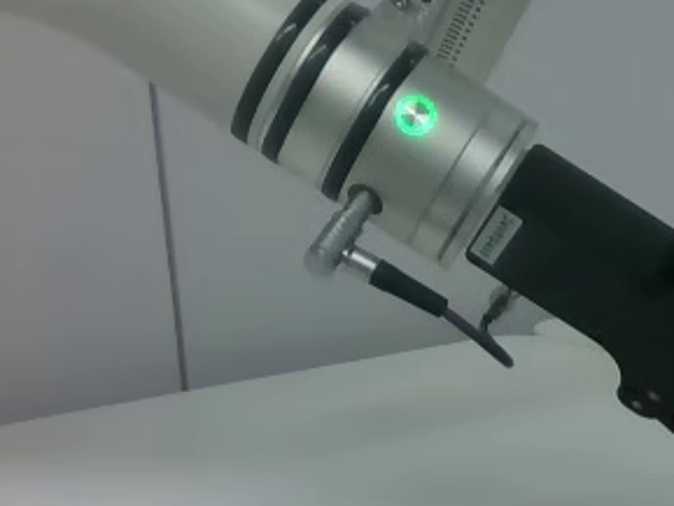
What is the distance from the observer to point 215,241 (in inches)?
34.21

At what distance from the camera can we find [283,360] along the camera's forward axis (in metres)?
0.895

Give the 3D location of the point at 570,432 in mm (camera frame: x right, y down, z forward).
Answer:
(111, 86, 667)

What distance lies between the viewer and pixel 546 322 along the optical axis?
3.068 ft

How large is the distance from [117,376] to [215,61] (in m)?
0.431

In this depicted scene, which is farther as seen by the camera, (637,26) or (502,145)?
(637,26)

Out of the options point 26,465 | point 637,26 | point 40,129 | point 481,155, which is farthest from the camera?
point 637,26

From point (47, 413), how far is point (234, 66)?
0.437 meters

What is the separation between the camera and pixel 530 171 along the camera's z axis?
45.6cm

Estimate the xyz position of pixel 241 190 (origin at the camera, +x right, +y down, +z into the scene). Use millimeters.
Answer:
(-58, -38, 872)

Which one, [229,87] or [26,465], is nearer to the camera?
[229,87]

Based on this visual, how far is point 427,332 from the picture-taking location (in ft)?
3.057

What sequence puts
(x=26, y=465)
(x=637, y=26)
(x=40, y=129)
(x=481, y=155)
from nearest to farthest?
1. (x=481, y=155)
2. (x=26, y=465)
3. (x=40, y=129)
4. (x=637, y=26)

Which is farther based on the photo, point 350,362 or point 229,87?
point 350,362

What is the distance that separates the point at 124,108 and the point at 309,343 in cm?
18.6

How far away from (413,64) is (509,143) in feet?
0.131

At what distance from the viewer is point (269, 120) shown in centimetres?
45.7

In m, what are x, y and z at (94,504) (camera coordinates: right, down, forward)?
(-0.103, 0.108, 0.617)

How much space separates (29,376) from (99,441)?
126 millimetres

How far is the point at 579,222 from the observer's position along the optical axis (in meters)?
0.453

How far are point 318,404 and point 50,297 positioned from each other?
18.0cm

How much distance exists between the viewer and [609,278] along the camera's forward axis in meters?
0.454

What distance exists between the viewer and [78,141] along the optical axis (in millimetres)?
831
